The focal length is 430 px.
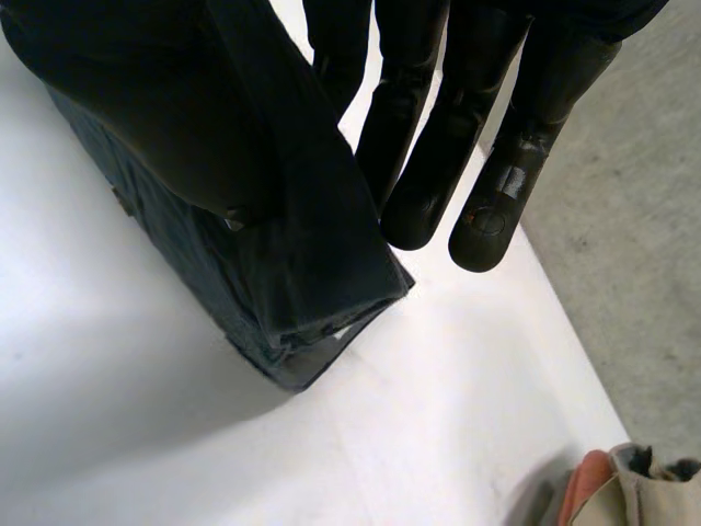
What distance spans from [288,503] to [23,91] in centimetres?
32.2

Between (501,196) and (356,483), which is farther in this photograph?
(356,483)

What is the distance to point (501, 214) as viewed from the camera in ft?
0.372

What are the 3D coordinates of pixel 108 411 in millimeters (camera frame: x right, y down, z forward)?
(-131, 84, 236)

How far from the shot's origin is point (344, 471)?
0.315 m

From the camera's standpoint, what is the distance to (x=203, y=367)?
281 mm

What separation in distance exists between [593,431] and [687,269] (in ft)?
0.868

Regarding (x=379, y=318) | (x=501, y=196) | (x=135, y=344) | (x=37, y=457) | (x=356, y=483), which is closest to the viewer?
(x=501, y=196)

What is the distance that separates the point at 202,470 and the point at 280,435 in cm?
5.8

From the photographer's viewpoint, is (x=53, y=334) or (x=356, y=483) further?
(x=356, y=483)

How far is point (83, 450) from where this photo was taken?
22.1 centimetres

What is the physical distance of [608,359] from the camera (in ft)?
2.243

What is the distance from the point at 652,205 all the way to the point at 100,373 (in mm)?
714

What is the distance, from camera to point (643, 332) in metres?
0.647

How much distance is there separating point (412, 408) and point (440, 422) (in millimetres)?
38

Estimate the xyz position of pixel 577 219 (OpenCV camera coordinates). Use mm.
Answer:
(374, -64, 695)

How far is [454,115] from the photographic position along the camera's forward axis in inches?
4.78

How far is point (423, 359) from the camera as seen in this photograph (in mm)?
425

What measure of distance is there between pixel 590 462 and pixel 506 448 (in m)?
0.083

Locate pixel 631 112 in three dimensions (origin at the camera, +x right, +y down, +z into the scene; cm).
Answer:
(42.0, -21.7, 63.1)

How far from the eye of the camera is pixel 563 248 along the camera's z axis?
28.14 inches

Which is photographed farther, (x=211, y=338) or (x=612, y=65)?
(x=612, y=65)

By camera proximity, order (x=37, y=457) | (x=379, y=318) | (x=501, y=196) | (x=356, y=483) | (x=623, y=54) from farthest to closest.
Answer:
(x=623, y=54)
(x=379, y=318)
(x=356, y=483)
(x=37, y=457)
(x=501, y=196)
